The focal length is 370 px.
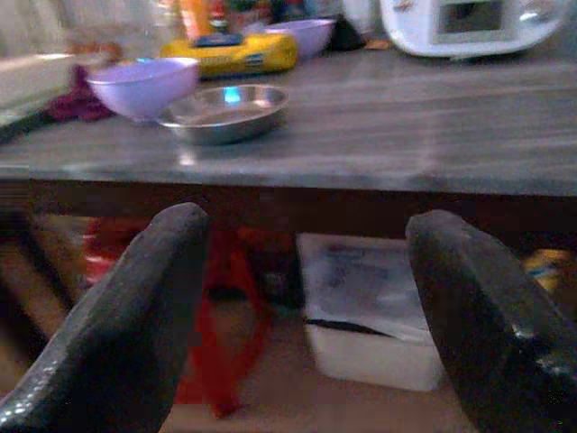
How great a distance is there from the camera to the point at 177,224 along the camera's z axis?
0.084 m

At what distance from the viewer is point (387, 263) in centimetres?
87.6

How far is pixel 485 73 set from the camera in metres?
0.535

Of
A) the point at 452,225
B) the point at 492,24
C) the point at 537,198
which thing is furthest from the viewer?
the point at 492,24

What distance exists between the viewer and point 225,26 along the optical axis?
0.811 m

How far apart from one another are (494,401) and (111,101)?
510 millimetres

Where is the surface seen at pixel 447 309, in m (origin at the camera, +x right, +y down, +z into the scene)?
(0.034, 0.021, 0.079)

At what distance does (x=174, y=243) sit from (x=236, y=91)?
439 millimetres

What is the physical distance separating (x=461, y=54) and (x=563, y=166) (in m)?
0.368

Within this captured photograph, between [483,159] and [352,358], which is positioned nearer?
[483,159]

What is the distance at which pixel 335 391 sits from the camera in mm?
911

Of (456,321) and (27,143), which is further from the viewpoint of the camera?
(27,143)

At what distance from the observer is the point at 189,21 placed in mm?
766

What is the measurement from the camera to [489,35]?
565 millimetres

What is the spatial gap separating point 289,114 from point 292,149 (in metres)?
0.108

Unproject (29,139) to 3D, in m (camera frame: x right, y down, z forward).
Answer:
(-0.348, -0.096, 0.490)

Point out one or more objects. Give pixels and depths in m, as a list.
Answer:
- white lidded plastic box (370, 316): 0.764 m

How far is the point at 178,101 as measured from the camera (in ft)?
1.501
